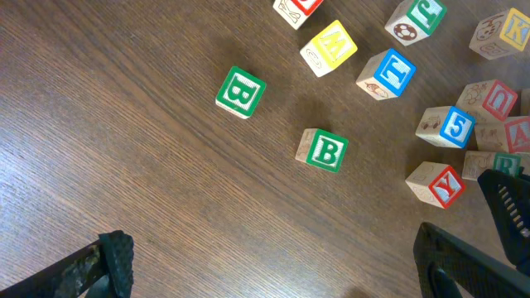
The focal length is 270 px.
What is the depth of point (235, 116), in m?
0.24
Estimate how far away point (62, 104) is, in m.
0.21
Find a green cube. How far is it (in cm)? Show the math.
Position in the image: (243, 87)
Edge pixels: (230, 112), (250, 75)
Apparent size = sqrt((250 - 230)^2 + (112 - 75)^2) = 42 px
Actual size: about 3.2 cm
Depth = focal length * actual size / apparent size = 270 * 3.2 / 42 = 20.6 cm
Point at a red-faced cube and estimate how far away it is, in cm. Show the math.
Position in the image: (436, 185)
Edge pixels: (420, 200), (452, 168)
Apparent size = sqrt((452 - 420)^2 + (200 - 168)^2) = 45 px
Actual size: about 4.3 cm
Depth = focal length * actual size / apparent size = 270 * 4.3 / 45 = 25.8 cm
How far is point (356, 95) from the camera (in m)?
0.26
